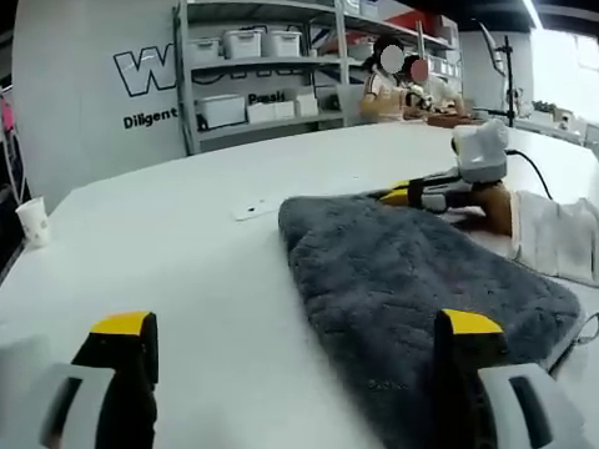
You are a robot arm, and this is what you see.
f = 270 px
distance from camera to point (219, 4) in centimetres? 148.8 cm
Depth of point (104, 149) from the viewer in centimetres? 189.9 cm
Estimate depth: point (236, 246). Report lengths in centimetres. 32.5 cm
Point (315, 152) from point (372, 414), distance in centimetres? 70.4 cm
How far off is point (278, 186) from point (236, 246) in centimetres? 21.3 cm
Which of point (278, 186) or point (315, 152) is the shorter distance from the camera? point (278, 186)
